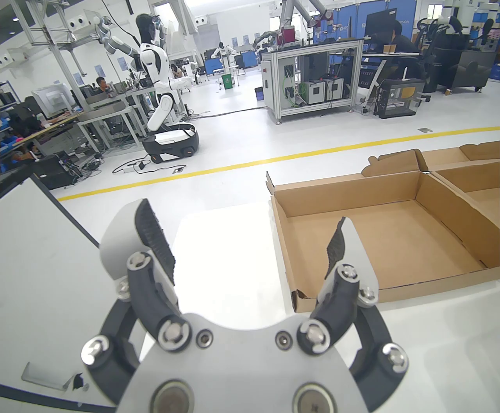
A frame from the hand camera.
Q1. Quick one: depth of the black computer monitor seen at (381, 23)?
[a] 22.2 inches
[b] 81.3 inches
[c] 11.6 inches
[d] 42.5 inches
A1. [b]

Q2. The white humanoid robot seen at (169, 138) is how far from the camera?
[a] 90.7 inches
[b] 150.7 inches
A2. [a]

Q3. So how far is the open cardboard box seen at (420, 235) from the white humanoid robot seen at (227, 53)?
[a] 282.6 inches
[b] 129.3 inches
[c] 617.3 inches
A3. [a]

